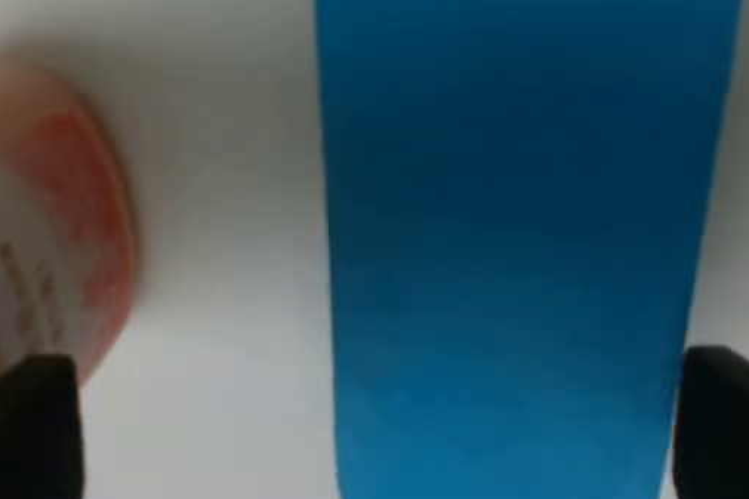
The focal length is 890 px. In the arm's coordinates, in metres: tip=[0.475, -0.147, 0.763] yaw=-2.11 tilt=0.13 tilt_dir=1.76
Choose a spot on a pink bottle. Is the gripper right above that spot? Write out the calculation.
Pink bottle: at (8, 249)
Going straight down, the gripper lands at: (391, 337)
Gap right in the picture ≈ -0.048 m
Gap up in the picture ≈ 0.020 m
Picture right, in the arm's axes = (cos(yaw), sin(yaw)) = (cos(-2.11), sin(-2.11)) = (-0.513, -0.858)
Picture up, in the arm's axes = (-sin(yaw), cos(yaw)) = (0.858, -0.513)
Move = gap right × picture right + gap up × picture up = -0.048 × (-0.513, -0.858) + 0.020 × (0.858, -0.513) = (0.042, 0.031) m
Goal = tip + move = (0.475, -0.147) + (0.042, 0.031) = (0.517, -0.116) m
Length of the move = √(0.042² + 0.031²) = 0.052 m
Lined up (within 0.02 m)? 0.052 ≥ 0.02, so no
